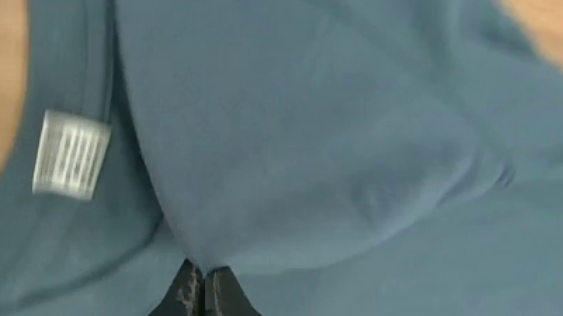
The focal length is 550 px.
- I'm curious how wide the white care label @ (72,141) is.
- approx. 2.4 cm
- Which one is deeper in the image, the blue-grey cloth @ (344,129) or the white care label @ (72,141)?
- the blue-grey cloth
